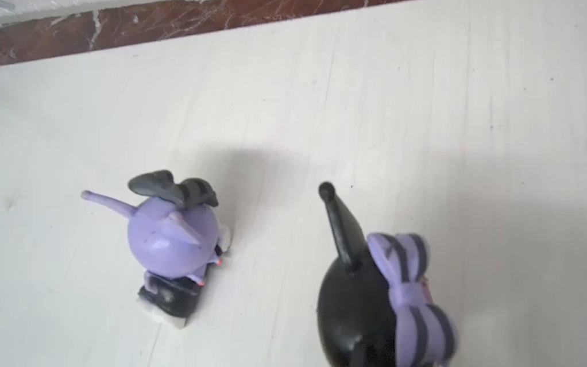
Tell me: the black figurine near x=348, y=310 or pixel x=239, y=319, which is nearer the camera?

the black figurine near x=348, y=310

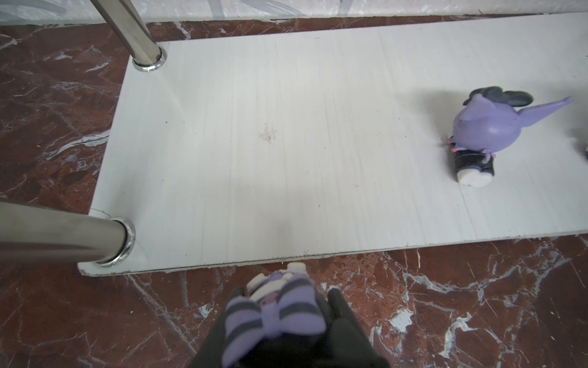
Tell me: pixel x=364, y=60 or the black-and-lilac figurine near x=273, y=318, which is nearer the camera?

the black-and-lilac figurine near x=273, y=318

